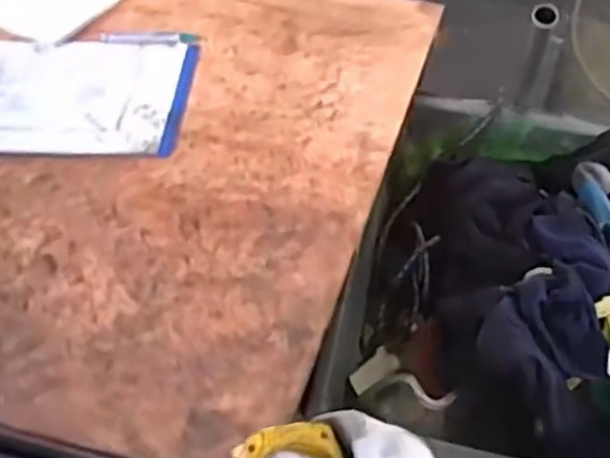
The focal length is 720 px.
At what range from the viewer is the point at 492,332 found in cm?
75.2

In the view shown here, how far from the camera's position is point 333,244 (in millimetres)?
791

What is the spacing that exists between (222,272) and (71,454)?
0.702 feet

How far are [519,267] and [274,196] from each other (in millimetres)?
301

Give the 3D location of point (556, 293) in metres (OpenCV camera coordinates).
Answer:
(0.262, 0.068, 0.735)

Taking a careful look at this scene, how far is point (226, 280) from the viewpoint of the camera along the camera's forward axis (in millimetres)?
776

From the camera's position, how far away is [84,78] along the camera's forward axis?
100.2 centimetres

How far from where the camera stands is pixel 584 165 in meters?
0.919

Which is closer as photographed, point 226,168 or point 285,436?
point 285,436

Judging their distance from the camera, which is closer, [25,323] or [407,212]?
[25,323]

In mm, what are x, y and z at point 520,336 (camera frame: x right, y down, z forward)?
(217, 108, 717)

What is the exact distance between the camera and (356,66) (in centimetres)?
99.8

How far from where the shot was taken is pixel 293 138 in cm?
90.7

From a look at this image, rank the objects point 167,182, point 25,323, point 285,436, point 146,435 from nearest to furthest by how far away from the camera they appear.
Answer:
point 285,436 → point 146,435 → point 25,323 → point 167,182

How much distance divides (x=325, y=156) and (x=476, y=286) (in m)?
0.242

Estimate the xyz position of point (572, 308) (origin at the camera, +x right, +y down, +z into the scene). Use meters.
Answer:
(0.284, 0.085, 0.748)

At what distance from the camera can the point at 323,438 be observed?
1.754 ft

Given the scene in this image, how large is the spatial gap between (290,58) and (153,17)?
0.755ft

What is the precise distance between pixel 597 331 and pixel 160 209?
0.499 meters

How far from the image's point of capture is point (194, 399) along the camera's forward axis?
687mm

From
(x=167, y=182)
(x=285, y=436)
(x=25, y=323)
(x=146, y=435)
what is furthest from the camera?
(x=167, y=182)

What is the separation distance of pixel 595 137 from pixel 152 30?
65.7cm

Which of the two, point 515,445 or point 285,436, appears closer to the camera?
point 285,436
